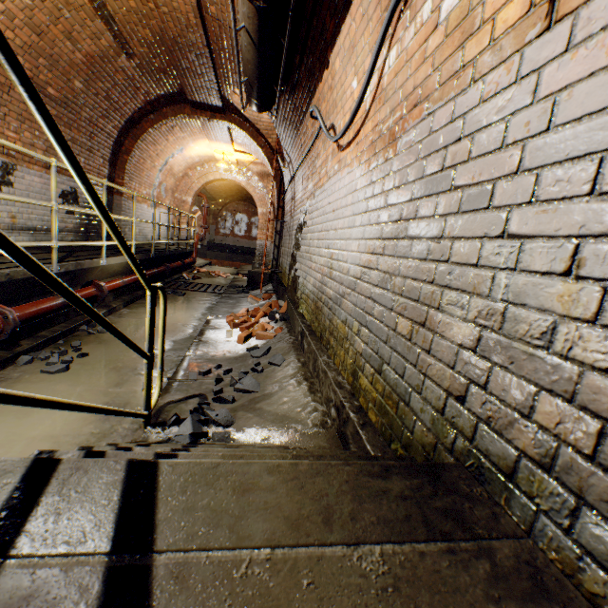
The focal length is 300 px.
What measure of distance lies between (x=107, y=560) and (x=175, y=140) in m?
11.6

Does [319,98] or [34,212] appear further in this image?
[34,212]

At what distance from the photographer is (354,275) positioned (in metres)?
2.23

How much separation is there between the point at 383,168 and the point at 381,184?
96 mm

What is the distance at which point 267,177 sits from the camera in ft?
44.2

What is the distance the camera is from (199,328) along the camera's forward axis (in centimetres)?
531

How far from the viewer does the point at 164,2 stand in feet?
14.1

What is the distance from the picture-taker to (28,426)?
7.67ft

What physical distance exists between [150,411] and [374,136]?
8.35ft

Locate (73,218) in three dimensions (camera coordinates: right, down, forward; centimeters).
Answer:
(-489, -183, 646)

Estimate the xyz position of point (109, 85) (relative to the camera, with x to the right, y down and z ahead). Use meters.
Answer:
(-3.84, -4.33, 6.02)

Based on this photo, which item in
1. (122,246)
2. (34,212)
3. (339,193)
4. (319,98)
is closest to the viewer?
(122,246)

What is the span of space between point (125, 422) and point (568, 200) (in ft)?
10.0

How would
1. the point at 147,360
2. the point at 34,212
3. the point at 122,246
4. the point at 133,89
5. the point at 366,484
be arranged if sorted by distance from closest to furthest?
the point at 366,484 → the point at 122,246 → the point at 147,360 → the point at 34,212 → the point at 133,89

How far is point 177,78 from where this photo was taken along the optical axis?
6.62 meters

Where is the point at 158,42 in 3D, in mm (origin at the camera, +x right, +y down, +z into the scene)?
(-2595, -4658, 5410)

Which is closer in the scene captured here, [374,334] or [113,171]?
[374,334]

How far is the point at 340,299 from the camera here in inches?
99.7

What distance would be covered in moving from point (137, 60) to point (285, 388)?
6.89m

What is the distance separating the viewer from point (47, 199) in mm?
5605

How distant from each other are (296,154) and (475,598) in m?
6.14

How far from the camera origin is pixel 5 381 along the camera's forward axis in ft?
9.49

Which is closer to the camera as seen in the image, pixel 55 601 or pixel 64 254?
pixel 55 601
